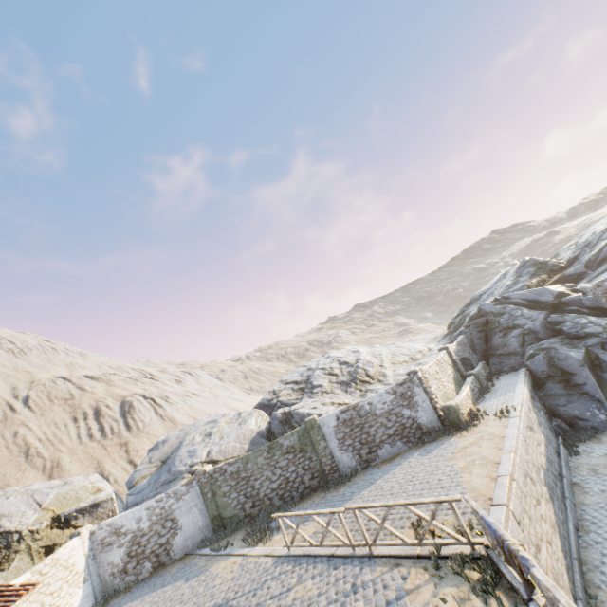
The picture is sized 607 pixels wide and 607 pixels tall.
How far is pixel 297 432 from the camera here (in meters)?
15.6

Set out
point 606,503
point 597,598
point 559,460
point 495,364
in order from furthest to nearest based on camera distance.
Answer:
point 495,364
point 559,460
point 606,503
point 597,598

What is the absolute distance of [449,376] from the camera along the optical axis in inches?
728

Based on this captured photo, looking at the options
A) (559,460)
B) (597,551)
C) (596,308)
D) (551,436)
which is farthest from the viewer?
(596,308)

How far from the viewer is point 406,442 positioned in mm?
14953

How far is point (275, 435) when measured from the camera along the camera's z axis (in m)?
18.6

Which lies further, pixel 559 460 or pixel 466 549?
pixel 559 460

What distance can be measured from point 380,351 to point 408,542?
22465 millimetres

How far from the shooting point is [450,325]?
34.0 metres

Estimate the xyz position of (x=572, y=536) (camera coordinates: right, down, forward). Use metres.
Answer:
(8.66, 7.50, 9.77)

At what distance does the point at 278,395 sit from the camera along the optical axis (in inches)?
976

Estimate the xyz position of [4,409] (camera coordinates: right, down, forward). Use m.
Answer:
(-40.85, 14.44, 41.44)

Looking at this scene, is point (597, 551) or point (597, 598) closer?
point (597, 598)

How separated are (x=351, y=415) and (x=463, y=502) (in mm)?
7051

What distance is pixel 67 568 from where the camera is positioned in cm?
1317

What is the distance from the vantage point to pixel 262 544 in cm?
1205

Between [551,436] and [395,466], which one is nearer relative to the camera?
[395,466]

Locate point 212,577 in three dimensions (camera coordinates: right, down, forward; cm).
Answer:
(-338, 1021, 1133)

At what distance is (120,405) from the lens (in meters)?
44.0

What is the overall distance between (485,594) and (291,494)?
10.9 m

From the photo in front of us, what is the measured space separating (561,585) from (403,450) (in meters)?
7.36

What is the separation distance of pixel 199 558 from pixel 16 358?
66.1 m

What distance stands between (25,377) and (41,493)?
155 ft
